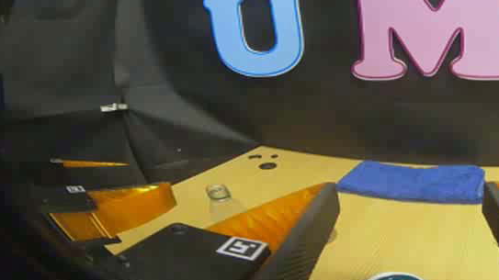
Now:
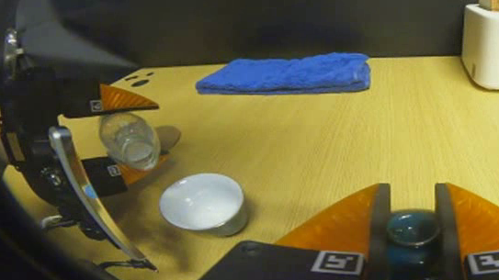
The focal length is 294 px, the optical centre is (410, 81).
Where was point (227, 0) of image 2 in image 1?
[362, 110]
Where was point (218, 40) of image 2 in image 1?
[349, 140]
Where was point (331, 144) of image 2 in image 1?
[464, 257]
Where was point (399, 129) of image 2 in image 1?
out of view
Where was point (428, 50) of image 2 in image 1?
out of view
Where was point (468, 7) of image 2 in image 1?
out of view
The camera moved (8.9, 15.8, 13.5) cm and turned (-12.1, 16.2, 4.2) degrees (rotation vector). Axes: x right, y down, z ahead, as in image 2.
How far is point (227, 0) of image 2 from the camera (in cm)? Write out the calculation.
Match in image 1: (362, 110)
Lens distortion: too large to triangulate
Depth ≈ 55.6 cm
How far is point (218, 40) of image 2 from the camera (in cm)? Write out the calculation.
Match in image 1: (349, 140)
Lens distortion: too large to triangulate
Depth ≈ 61.0 cm
